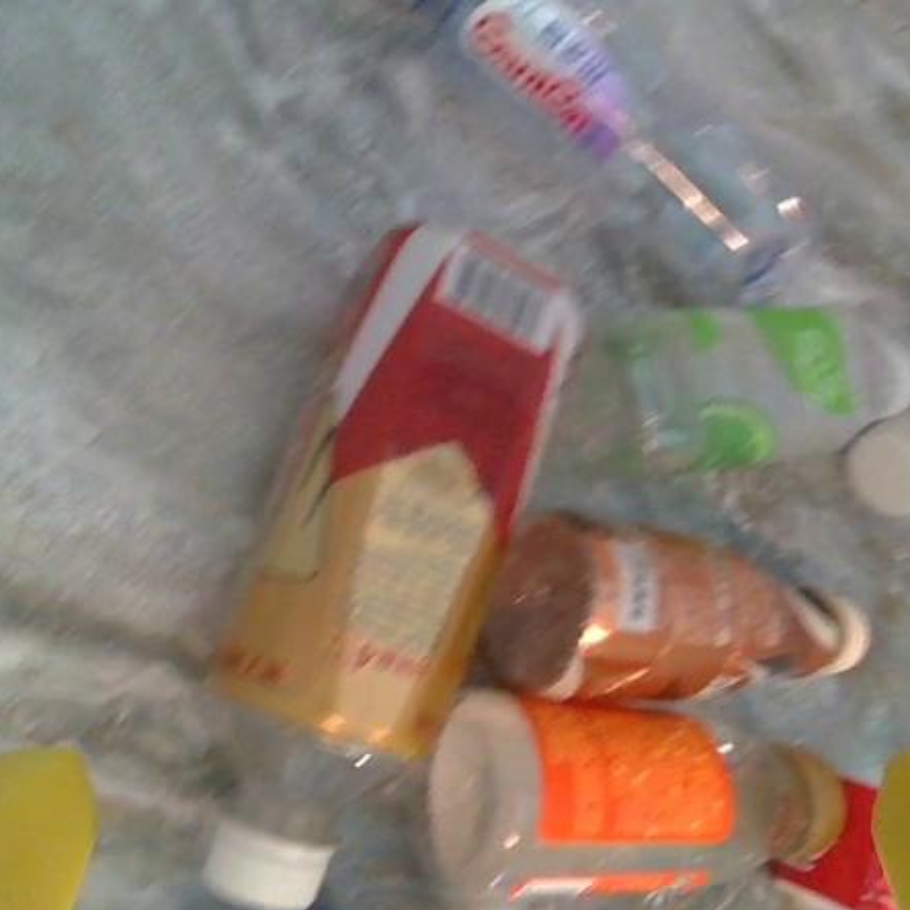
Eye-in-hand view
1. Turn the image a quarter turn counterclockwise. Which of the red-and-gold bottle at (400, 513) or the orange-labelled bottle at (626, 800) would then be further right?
the orange-labelled bottle
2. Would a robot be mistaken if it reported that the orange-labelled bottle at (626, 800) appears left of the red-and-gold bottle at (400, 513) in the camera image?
yes
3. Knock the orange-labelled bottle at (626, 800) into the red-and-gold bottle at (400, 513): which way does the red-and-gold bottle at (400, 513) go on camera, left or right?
left
